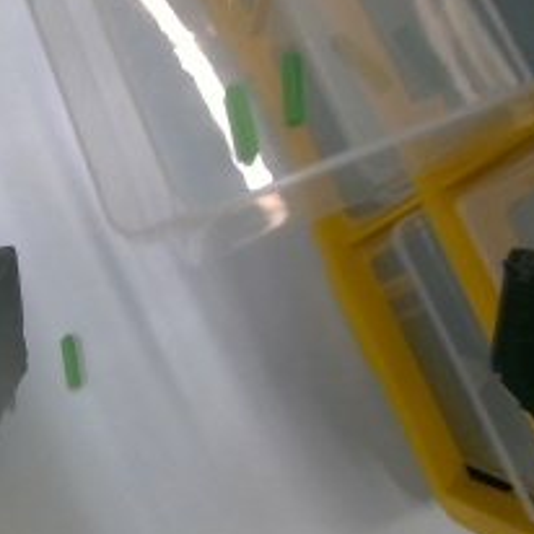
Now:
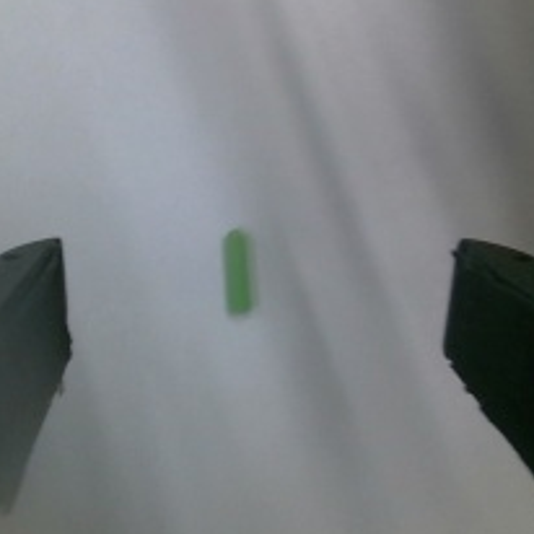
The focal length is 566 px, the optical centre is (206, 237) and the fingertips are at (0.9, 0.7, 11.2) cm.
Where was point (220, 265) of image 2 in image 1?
[59, 355]
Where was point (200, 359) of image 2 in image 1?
[52, 420]
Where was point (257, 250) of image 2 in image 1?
[85, 347]
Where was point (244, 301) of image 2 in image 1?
[77, 380]
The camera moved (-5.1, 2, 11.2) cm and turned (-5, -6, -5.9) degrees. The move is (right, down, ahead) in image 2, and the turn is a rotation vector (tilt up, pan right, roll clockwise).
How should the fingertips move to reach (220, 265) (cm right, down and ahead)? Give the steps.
In image 1: (59, 355)
Lens distortion: small
With the camera's turn undone = (59, 355) rotated by (5, 6, 5.9) degrees = (114, 290)
Parallax in x = 114 - 220 = -106 px
Pixels from centre = 114 - 206 = -92 px
Depth = (focal length · move right - pixels from centre · move ahead) / parallax = (566 · (-5.1) - (-92) · 11.2) / (-106) = (-2886.6 - (-1030.4)) / (-106) = -1856.2 / (-106) = 17.5 cm
Right of the camera = (x - centre x) · depth / focal length = (220 - 206) · 17.5 / 566 = 0.4 cm
Down from the camera = (y - centre y) · depth / focal length = (265 - 237) · 17.5 / 566 = 0.9 cm
From the fingertips = (right, down, depth) - fingertips = (0.4, 0.9, 17.5) - (0.9, 0.7, 11.2) = (-0.5, 0.2, 6.3) cm
Between the fingers? no
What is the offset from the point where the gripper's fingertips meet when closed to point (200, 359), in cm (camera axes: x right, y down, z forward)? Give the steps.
In image 1: (52, 420)
Lens distortion: small
With the camera's turn undone = (52, 420) rotated by (5, 6, 5.9) degrees = (102, 350)
Parallax in x = 102 - 200 = -98 px
Pixels from centre = 102 - 206 = -104 px
Depth = (focal length · move right - pixels from centre · move ahead) / parallax = (566 · (-5.1) - (-104) · 11.2) / (-98) = (-2886.6 - (-1164.8)) / (-98) = -1721.8 / (-98) = 17.6 cm
Right of the camera = (x - centre x) · depth / focal length = (200 - 206) · 17.6 / 566 = -0.2 cm
Down from the camera = (y - centre y) · depth / focal length = (359 - 237) · 17.6 / 566 = 3.8 cm
From the fingertips = (right, down, depth) - fingertips = (-0.2, 3.8, 17.6) - (0.9, 0.7, 11.2) = (-1.1, 3.1, 6.4) cm
Between the fingers? no
